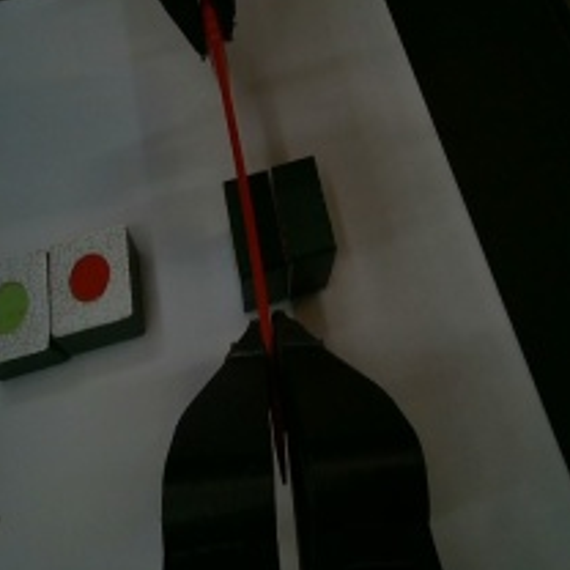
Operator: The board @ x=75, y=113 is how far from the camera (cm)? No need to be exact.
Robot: 24 cm
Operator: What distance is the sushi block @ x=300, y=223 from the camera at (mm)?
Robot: 183 mm
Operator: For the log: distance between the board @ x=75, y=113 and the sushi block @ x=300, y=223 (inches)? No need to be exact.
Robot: 6 in
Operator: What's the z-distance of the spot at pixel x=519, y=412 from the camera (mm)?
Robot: 202 mm
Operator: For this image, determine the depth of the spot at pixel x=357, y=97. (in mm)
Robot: 245 mm
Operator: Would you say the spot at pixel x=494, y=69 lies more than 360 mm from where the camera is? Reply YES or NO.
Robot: NO
